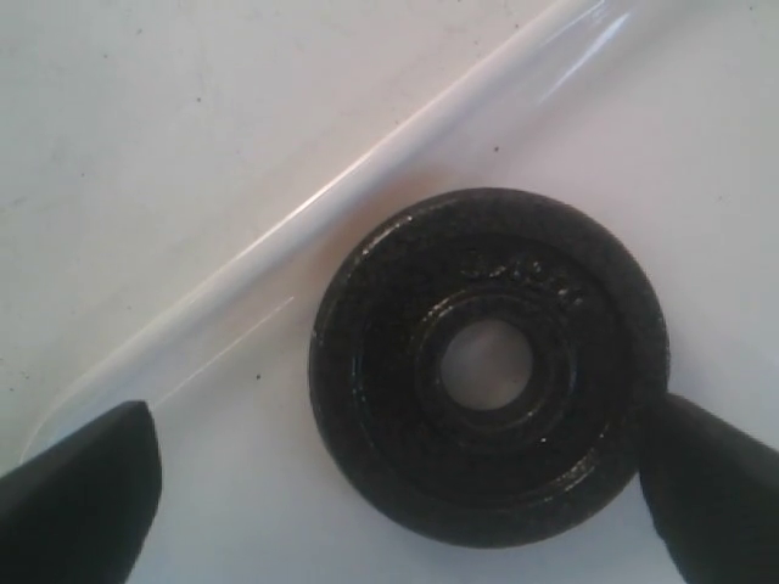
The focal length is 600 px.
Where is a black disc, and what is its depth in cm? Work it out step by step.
Pixel: (509, 475)
Edge pixels: (422, 533), (549, 200)
Span in pixels = √((549 − 422)² + (533 − 200)²) = 356 px
True span ≈ 8.2 cm
Distance = focal length × true span / span in pixels = 600 × 8.2 / 356 = 13.8 cm
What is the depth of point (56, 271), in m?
0.151
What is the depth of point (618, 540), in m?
0.171
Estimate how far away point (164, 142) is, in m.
0.150
